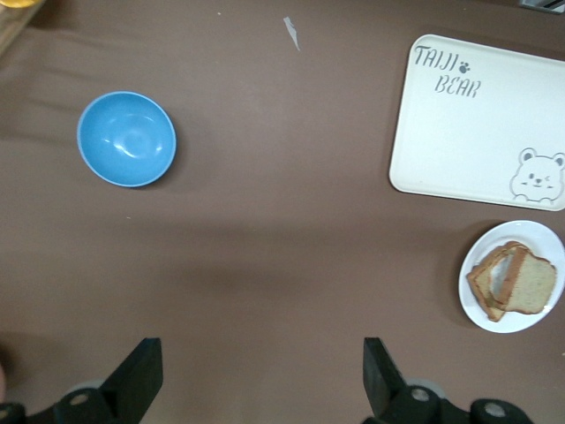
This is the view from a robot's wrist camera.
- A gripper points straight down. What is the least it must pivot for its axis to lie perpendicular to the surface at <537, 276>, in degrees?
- 14 degrees
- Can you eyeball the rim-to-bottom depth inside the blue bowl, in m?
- 0.037m
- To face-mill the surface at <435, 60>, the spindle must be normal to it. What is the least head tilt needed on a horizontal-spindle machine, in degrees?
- 89 degrees
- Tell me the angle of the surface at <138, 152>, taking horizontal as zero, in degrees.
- 2 degrees
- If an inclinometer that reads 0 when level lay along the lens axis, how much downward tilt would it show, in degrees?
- 79 degrees
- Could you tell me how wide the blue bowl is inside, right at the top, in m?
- 0.126m
